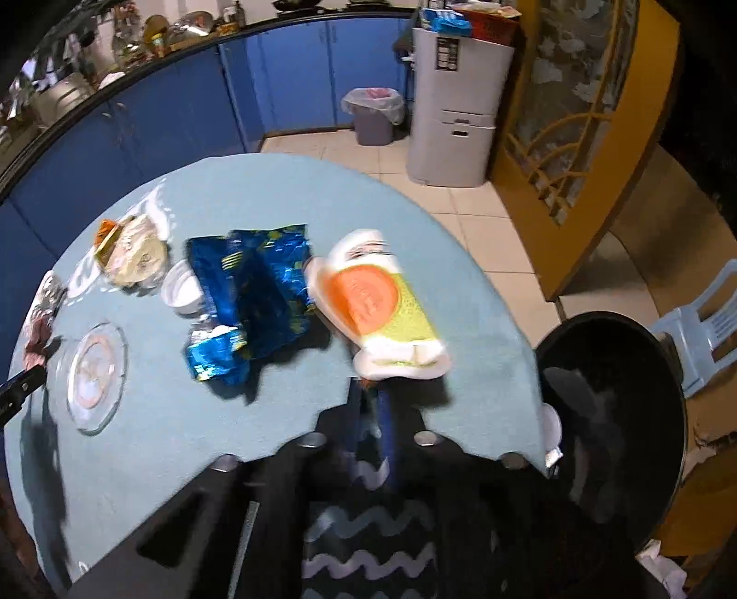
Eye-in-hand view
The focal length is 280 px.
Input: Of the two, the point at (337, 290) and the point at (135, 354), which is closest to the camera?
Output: The point at (337, 290) sits closer.
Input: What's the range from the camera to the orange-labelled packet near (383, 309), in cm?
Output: It's 10.9 cm away.
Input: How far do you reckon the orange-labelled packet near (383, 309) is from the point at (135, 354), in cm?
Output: 16.2 cm
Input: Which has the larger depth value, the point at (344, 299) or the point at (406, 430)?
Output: The point at (344, 299) is more distant.
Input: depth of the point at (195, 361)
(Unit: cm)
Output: 11.5 cm, roughly.
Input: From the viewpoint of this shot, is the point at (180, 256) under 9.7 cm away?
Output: nope
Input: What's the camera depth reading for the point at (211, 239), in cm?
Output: Approximately 11.3 cm.
